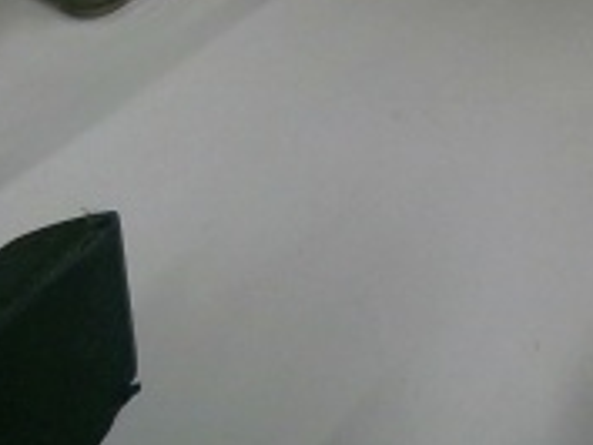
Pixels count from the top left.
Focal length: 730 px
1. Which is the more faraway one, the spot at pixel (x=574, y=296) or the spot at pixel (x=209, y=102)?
The spot at pixel (x=209, y=102)
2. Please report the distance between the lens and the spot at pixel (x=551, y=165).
About 7.1 inches
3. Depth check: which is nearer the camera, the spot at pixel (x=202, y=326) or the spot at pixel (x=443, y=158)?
The spot at pixel (x=202, y=326)
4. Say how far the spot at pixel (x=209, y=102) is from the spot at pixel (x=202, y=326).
About 2.7 inches
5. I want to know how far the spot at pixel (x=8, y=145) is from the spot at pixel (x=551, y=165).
About 5.3 inches
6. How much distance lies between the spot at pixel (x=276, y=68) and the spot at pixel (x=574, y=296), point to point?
About 4.1 inches
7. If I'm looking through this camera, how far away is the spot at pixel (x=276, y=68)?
About 8.1 inches
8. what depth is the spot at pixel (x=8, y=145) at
About 7.5 inches
